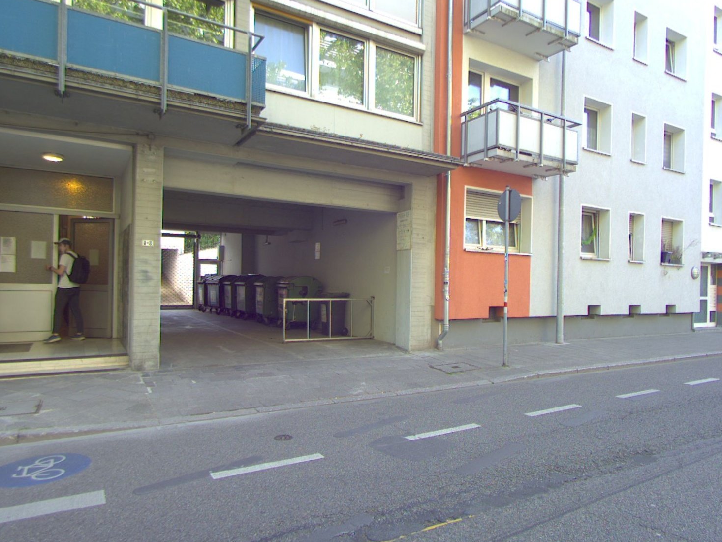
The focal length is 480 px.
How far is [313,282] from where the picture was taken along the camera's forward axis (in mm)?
13395

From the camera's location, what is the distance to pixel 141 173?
24.5ft

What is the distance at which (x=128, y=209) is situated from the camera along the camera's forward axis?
7.52 meters

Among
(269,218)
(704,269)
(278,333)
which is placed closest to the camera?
(278,333)

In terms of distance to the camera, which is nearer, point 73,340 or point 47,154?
point 47,154

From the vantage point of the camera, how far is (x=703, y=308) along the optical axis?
16927 millimetres

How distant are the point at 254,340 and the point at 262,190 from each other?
309 cm

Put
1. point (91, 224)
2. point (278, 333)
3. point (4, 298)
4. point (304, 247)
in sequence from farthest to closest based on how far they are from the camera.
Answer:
1. point (304, 247)
2. point (278, 333)
3. point (91, 224)
4. point (4, 298)

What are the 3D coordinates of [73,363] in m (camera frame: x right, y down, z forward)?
(-4.33, 1.35, 7.24)

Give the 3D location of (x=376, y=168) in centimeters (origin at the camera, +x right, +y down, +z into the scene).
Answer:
(30, -194, 963)

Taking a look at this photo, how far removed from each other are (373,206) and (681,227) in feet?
36.0

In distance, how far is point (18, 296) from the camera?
8.69 metres

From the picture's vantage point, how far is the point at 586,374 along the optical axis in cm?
839

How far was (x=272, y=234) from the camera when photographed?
17349mm

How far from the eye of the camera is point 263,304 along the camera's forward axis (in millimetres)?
14493

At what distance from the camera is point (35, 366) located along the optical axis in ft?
22.8

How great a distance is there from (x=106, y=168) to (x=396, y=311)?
20.9 ft

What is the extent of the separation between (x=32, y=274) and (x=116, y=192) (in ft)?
6.76

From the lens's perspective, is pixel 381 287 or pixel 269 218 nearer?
pixel 381 287

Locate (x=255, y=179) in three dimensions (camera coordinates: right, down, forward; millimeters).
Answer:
(-1942, -1629, 8958)

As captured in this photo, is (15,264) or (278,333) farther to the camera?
(278,333)

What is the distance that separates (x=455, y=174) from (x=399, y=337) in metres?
3.57

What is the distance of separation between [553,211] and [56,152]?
10682 mm
